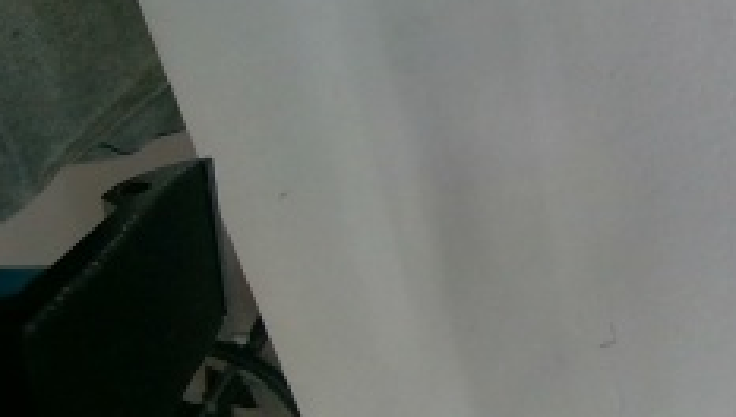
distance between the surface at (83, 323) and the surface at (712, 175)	16.7 centimeters
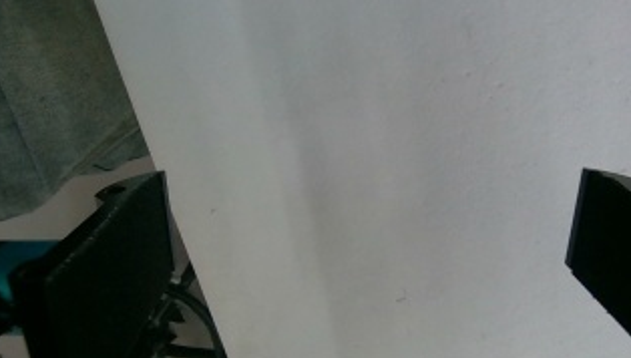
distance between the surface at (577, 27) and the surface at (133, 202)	19.7 centimeters
